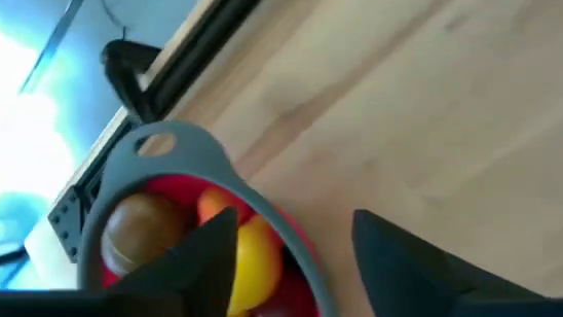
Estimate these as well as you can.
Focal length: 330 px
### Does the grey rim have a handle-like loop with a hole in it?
Yes, it does.

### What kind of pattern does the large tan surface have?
Streaky wood grain

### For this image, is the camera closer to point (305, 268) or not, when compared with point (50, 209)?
Yes

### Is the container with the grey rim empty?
No, it has several rounded items in it.

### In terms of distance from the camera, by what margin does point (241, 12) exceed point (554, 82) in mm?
Roughly 71 millimetres farther from the camera.

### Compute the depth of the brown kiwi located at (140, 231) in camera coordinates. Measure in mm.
It's about 204 millimetres away.

